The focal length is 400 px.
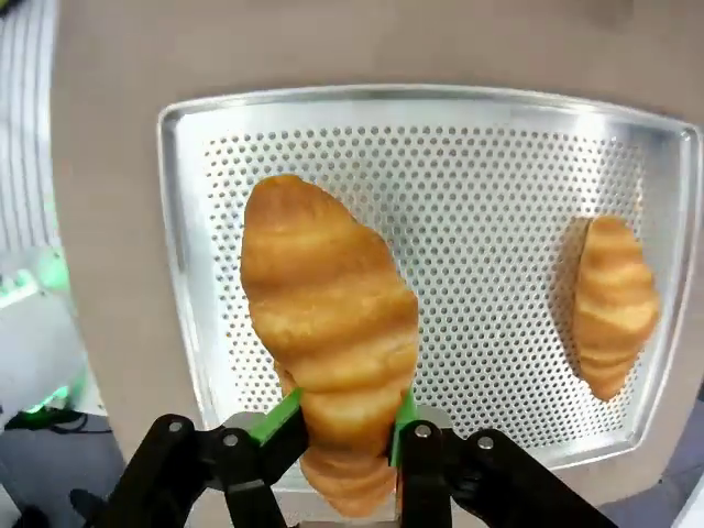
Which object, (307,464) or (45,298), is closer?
(307,464)

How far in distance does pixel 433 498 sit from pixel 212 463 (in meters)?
0.056

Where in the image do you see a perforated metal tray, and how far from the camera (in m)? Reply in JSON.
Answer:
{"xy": [462, 165], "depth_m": 0.240}

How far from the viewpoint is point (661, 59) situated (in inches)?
8.27

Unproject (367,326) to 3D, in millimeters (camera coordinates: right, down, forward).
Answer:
(4, 15, 110)

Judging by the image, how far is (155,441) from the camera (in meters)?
0.089

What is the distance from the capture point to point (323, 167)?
241 millimetres

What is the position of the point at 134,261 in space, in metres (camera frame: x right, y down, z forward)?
(-0.161, -0.008, 0.263)

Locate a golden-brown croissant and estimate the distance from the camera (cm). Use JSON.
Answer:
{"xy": [330, 319], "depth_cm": 10.8}

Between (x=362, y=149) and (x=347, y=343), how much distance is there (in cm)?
16.0

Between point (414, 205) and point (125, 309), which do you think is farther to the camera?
point (125, 309)

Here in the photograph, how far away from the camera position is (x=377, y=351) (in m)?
0.112

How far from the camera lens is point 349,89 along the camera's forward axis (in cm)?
22.1

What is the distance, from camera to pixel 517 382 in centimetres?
28.4

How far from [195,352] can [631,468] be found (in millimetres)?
452

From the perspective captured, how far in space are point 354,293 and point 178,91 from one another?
0.210m

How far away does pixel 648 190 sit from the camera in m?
0.239

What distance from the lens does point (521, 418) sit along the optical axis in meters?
0.293

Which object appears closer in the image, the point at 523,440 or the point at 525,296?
the point at 525,296
